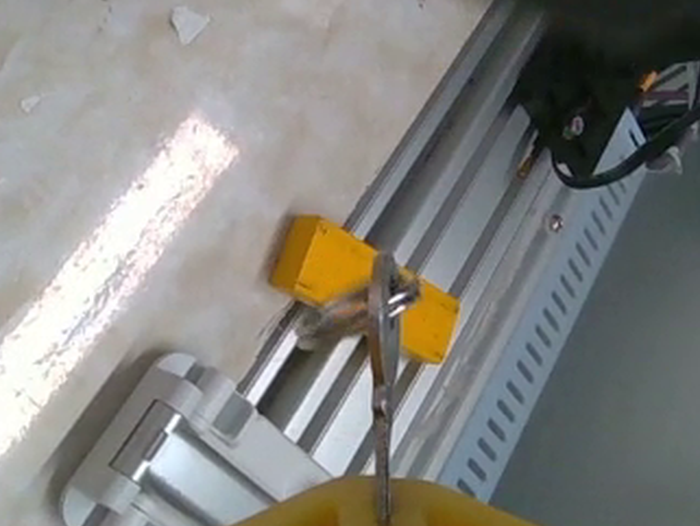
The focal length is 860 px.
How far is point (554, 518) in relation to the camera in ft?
1.493

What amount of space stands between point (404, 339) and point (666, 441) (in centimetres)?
26.5

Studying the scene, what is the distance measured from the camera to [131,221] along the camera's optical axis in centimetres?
28.6

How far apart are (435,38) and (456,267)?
0.341 feet

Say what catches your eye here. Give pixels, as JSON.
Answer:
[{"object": "thin silvery key", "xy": [387, 400]}]

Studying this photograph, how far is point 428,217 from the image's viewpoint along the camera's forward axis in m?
0.382

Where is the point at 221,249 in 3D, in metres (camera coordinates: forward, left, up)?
(0.310, 0.046, 0.005)

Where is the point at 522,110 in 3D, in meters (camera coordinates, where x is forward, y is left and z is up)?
(0.422, -0.086, 0.076)

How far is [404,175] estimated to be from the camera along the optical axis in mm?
372

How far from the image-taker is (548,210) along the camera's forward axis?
440mm

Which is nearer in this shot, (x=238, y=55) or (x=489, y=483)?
(x=238, y=55)

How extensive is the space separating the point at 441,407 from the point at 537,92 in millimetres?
161

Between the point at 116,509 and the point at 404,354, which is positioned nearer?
the point at 116,509

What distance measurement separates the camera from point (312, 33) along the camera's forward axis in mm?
332

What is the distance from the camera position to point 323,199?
33.9 centimetres

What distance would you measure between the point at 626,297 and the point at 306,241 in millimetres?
252

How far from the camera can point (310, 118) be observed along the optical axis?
0.333m

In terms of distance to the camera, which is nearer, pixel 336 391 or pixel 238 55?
pixel 238 55
